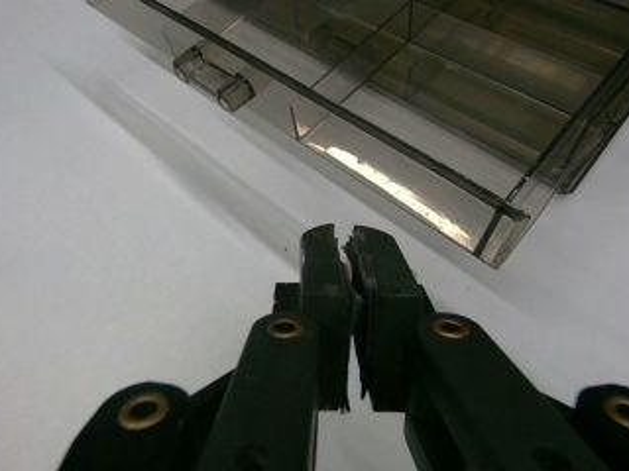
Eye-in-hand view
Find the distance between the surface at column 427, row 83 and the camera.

19.0 cm.

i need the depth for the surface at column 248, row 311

15.4 cm.

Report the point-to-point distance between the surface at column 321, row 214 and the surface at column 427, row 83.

7.8 cm.

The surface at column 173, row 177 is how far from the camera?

18.9 cm.

